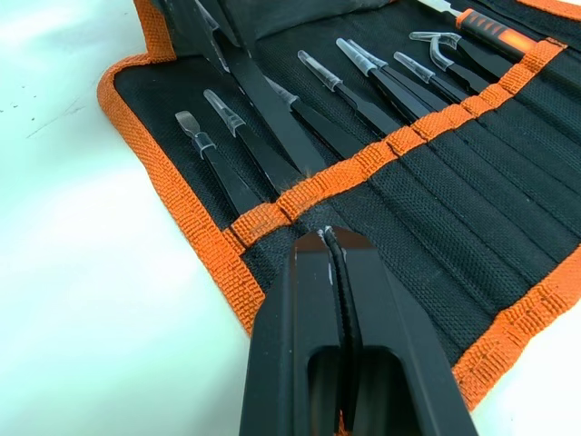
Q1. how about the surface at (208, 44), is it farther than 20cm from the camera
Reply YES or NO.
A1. NO

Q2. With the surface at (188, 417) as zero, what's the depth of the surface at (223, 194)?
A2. 3.1cm

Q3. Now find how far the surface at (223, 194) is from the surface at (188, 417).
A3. 6.6cm

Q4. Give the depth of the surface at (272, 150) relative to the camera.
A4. 12.9cm

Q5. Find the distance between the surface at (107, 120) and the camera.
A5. 13.7cm

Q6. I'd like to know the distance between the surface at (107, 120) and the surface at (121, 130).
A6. 1.1cm

